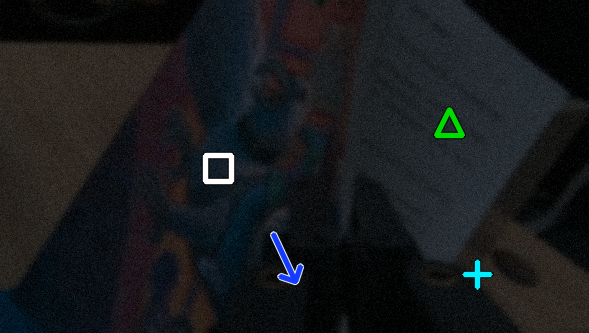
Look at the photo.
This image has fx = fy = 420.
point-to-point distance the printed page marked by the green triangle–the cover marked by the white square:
7.7 cm
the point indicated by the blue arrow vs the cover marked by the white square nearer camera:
the point indicated by the blue arrow
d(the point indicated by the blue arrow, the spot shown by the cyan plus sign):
37.1 cm
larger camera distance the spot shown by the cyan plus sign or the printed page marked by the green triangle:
the spot shown by the cyan plus sign
